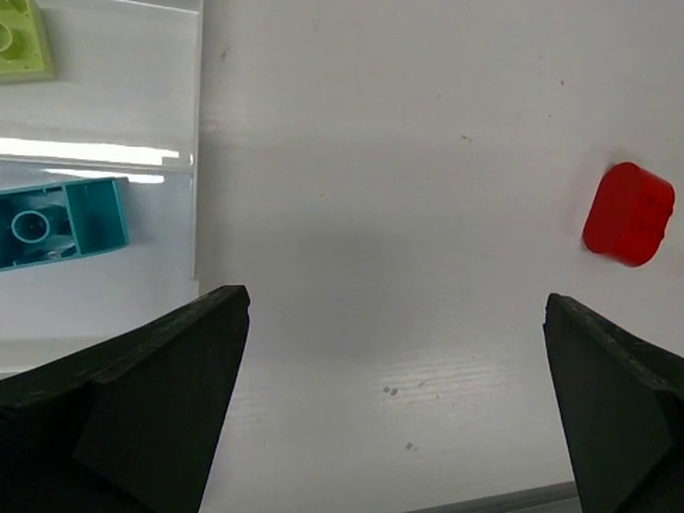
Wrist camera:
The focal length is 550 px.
Q: Gust hitting the red lego at (631, 211) on its outward-facing side: would it move right or left in the photo?
(A) right (B) left
A: B
Q: Suppose you trimmed away the right half of the picture. Would most of the red lego at (631, 211) remain?
(A) no (B) yes
A: A
